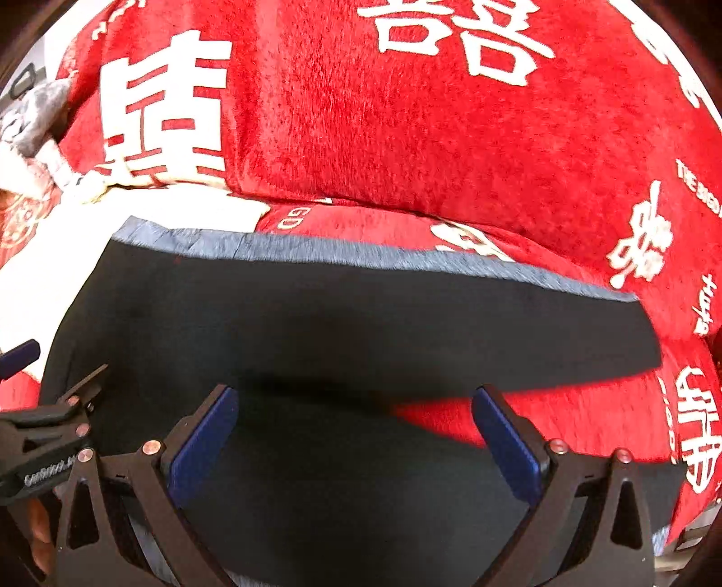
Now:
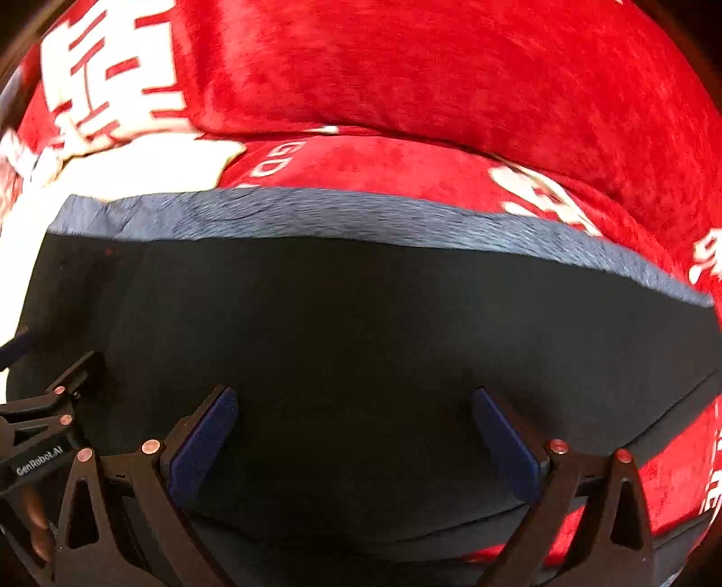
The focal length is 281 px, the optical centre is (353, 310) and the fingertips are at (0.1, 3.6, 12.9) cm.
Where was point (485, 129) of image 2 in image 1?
[424, 198]
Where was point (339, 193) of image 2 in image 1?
[336, 240]
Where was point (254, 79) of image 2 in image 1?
[281, 160]
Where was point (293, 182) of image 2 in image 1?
[307, 233]
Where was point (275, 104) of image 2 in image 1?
[293, 180]
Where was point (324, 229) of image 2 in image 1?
[332, 258]
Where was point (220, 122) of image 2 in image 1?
[253, 186]
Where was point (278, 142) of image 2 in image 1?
[292, 207]
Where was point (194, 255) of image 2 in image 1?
[245, 274]
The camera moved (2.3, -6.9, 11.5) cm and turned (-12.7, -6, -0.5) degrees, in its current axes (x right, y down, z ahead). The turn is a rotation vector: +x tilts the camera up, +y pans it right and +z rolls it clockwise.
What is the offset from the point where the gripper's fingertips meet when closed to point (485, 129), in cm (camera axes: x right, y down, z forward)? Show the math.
Match in image 1: (424, 198)
Lens distortion: too large to triangulate
Estimated depth ≈ 16.3 cm
Right of the camera ≈ 10.1 cm
Down from the camera ≈ -13.8 cm
From the fingertips = (right, down, depth) - fingertips = (10.1, -13.8, 16.3) - (0.1, 3.6, 12.9) = (10.0, -17.4, 3.4) cm
Is that point where the fingertips would close? no
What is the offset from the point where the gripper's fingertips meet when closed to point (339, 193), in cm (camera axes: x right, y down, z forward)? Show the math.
Match in image 1: (336, 240)
Lens distortion: small
With the camera's turn undone = (336, 240) rotated by (12.7, 6, 0.5) degrees = (366, 169)
Shift in x = 366 - 339 = 27 px
Pixels from centre = 366 - 353 = 13 px
Depth = (focal length · move right - pixels from centre · move ahead) / shift = (281 · 2.3 - 13 · 11.5) / 27 = (646.3 - 149.5) / 27 = 496.8 / 27 = 18.4 cm
Right of the camera ≈ -1.0 cm
Down from the camera ≈ -8.2 cm
From the fingertips = (right, down, depth) - fingertips = (-1.0, -8.2, 18.4) - (0.1, 3.6, 12.9) = (-1.1, -11.8, 5.5) cm
Is that point where the fingertips would close? no
